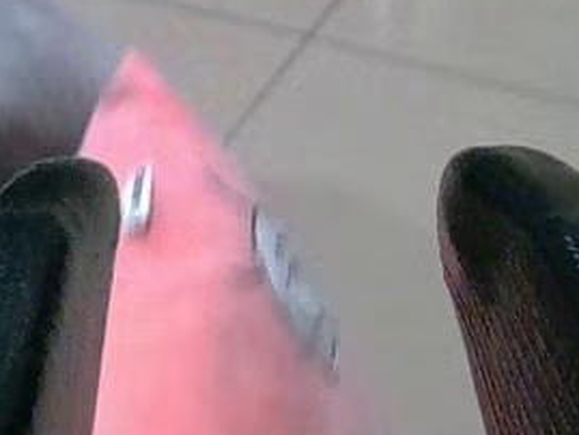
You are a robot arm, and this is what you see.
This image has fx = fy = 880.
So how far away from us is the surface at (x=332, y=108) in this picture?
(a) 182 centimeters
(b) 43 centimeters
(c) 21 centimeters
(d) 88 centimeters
(d) 88 centimeters
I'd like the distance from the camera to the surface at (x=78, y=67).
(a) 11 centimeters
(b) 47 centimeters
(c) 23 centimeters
(b) 47 centimeters
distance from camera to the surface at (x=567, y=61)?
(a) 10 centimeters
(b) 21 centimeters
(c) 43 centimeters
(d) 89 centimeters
(d) 89 centimeters
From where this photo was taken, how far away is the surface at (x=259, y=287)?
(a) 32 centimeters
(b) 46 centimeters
(a) 32 centimeters
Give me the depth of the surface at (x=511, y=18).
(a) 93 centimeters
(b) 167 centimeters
(a) 93 centimeters
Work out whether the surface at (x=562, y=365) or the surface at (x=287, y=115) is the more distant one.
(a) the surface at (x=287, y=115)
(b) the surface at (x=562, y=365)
(a) the surface at (x=287, y=115)
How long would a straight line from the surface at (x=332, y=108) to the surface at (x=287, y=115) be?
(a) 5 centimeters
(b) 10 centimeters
(a) 5 centimeters
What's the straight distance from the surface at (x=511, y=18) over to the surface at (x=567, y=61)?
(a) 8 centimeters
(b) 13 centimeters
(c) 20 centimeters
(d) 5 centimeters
(a) 8 centimeters
